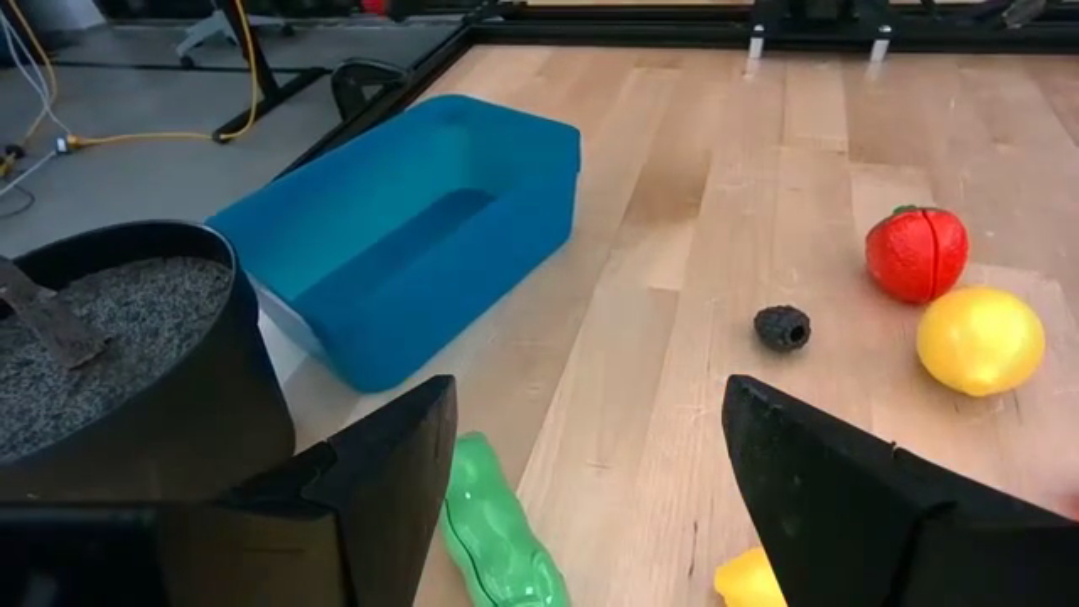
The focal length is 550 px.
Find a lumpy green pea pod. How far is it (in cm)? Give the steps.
Pixel: (499, 555)
Edge pixels: (451, 555), (524, 516)
Size in pixels = sqrt((524 - 451)^2 + (555 - 516)^2) = 83 px
True size: about 2.9 cm
Depth = focal length * true size / size in pixels = 550 * 2.9 / 83 = 19.2 cm
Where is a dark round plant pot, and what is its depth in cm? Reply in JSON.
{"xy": [196, 432], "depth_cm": 18.6}
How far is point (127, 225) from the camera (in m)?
0.23
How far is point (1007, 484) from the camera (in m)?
0.21
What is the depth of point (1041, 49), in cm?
46.5
